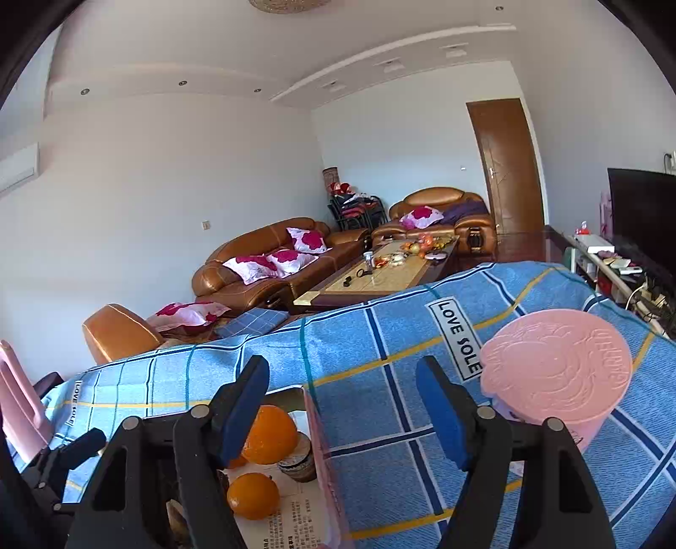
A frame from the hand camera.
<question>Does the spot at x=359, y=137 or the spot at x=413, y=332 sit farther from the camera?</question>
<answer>The spot at x=359, y=137 is farther.</answer>
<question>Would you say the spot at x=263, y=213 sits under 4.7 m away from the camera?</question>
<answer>yes</answer>
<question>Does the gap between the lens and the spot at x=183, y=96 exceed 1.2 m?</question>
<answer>yes</answer>
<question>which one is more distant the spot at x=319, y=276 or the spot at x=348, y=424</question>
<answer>The spot at x=319, y=276 is further.</answer>
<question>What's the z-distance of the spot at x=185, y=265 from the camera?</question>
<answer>2.24 m.</answer>
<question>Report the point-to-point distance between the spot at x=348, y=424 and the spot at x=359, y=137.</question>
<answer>Somewhere around 4.43 m.</answer>
